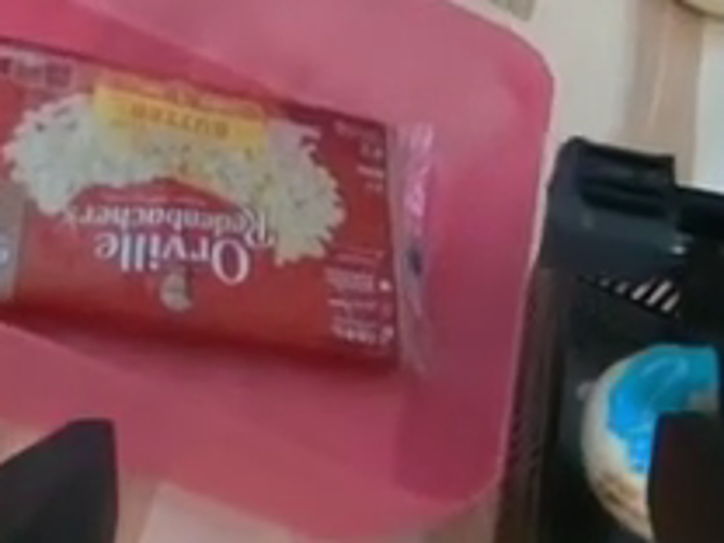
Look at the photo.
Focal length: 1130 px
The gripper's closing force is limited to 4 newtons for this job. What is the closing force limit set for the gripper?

The closing force limit is 4 newtons.

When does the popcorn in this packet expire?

I can't tell the expiry date from this photo.

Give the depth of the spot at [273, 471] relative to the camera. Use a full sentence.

The distance from the camera to the spot at [273, 471] comes out to 316 mm.

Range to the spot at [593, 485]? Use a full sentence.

Looking through the camera, the spot at [593, 485] is about 377 mm away.

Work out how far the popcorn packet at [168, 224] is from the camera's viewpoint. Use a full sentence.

The camera depth at the popcorn packet at [168, 224] is 369 mm.

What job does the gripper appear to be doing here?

It seems to be picking up or placing items in the containers, though one still photo can't confirm which.

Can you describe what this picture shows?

A red Orville Redenbacher's butter popcorn packet lies upside down in a pink container, next to a black container holding a round, pale item with a bright blue top, with dark gripper fingers at the bottom edges.

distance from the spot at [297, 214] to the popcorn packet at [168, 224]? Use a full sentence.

The distance from the spot at [297, 214] to the popcorn packet at [168, 224] is 49 mm.

